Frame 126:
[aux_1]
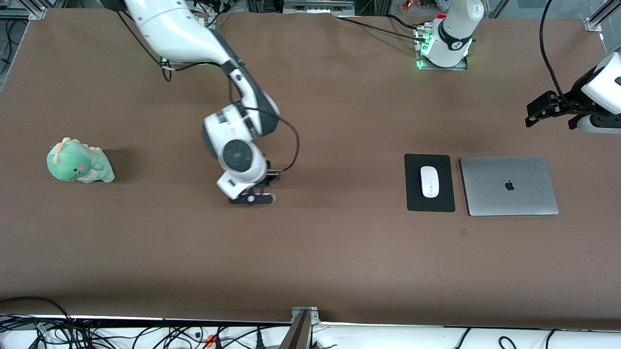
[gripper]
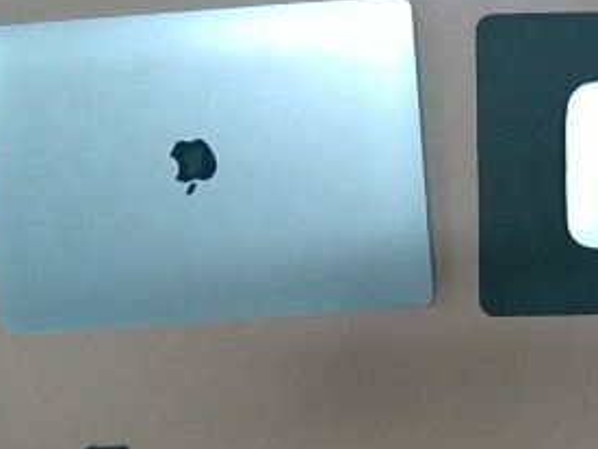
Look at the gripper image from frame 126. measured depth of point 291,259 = 58.2cm.
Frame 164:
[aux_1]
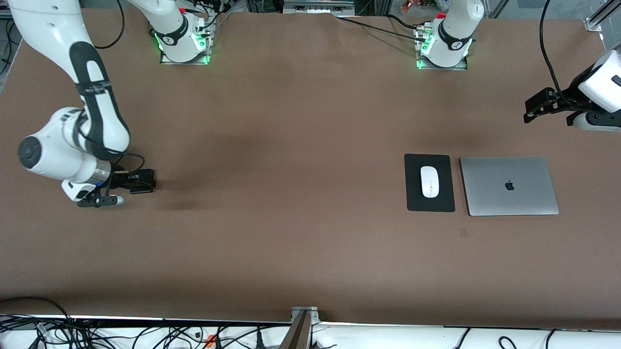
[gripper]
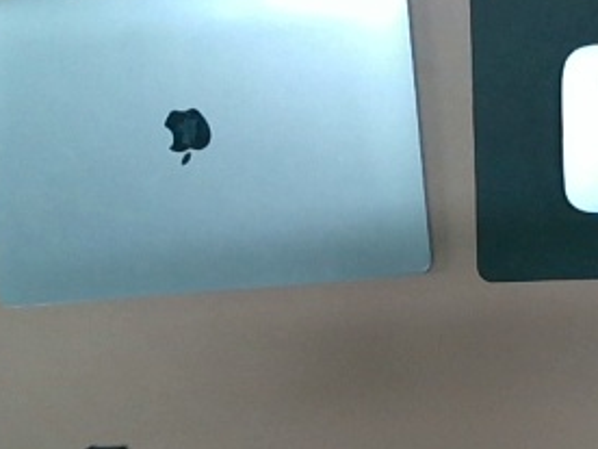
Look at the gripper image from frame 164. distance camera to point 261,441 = 63.0cm.
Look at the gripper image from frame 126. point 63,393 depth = 64.1cm.
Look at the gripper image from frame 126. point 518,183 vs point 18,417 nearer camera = Point 518,183.
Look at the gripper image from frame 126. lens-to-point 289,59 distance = 55.5cm.
